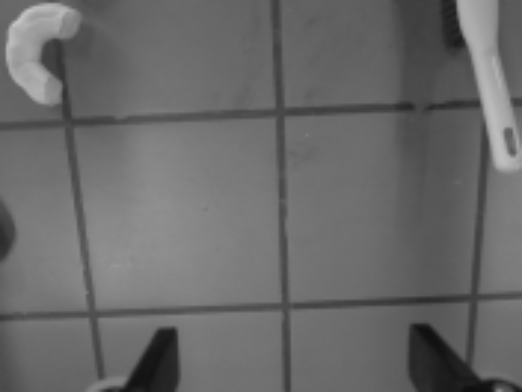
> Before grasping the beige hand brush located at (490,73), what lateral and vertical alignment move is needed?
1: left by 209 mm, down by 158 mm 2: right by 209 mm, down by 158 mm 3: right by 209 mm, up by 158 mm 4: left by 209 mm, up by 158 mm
3
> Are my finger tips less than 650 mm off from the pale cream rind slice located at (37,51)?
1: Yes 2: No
1
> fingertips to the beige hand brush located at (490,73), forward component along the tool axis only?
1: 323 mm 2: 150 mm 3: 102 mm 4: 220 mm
4
